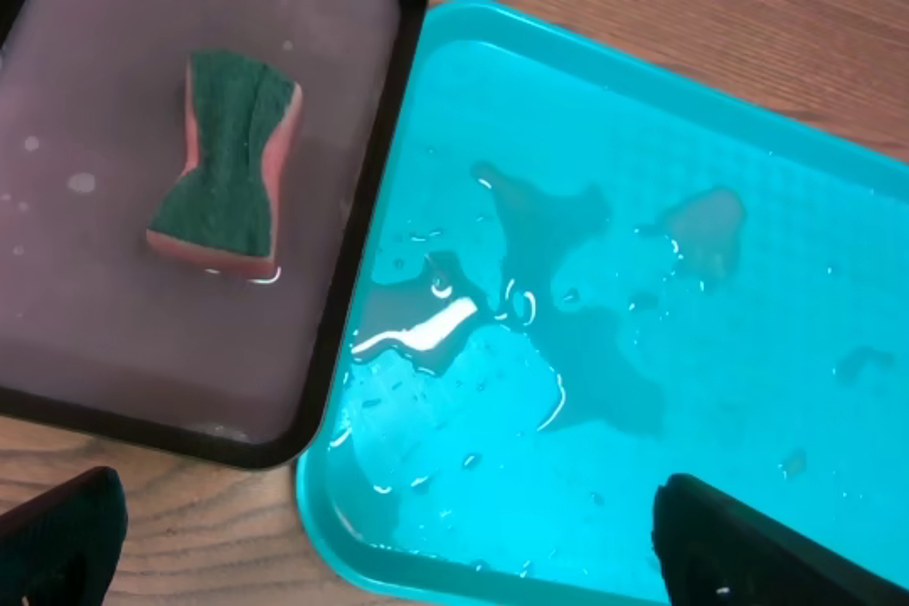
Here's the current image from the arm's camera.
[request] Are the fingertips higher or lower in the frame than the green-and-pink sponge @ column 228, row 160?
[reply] The fingertips are lower in the frame.
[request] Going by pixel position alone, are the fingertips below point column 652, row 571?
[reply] No.
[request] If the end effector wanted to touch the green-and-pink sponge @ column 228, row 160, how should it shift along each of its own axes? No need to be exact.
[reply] The fingertips need to go 0.07 metres to the left, 0.03 metres up and 0.16 metres forward.
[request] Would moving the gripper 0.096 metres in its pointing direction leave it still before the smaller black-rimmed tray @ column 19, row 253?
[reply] Yes
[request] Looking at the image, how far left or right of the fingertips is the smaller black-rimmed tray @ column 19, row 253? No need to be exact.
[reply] Roughly 0.16 metres to the left for the smaller black-rimmed tray @ column 19, row 253.
